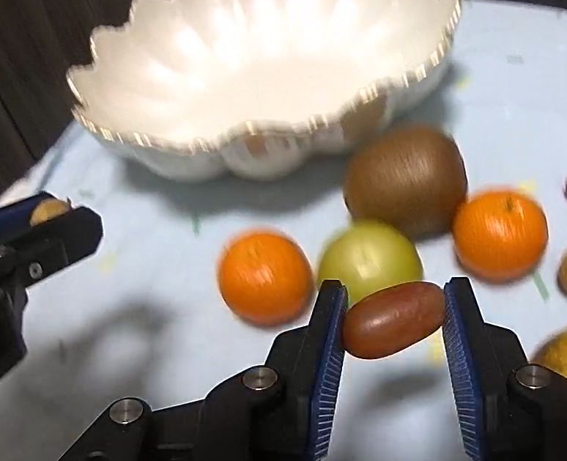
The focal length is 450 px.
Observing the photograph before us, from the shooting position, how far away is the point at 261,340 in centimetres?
21.5

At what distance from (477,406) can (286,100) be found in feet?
0.943

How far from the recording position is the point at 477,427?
65mm

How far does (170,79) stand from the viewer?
1.208 ft

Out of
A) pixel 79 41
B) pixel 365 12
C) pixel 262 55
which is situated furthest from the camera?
pixel 79 41

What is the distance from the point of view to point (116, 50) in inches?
13.44

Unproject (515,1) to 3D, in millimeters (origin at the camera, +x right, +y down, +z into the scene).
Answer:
(372, -380, 608)

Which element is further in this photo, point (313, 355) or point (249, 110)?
point (249, 110)

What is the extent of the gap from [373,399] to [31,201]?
0.164 meters

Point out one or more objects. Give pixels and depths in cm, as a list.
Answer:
- reddish-brown date (393, 320): 10.5 cm
- kiwi (405, 180): 20.4 cm
- green apple (368, 262): 18.2 cm
- bowl (269, 64): 36.7 cm

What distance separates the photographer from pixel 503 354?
3.00 inches

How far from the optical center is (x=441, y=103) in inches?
11.65

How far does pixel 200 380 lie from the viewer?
0.678ft

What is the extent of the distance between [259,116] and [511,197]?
189mm

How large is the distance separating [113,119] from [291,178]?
13.8 cm

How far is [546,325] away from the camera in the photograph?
180mm

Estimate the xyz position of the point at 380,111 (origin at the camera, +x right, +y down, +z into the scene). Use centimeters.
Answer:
(4.9, -6.1, 22.5)
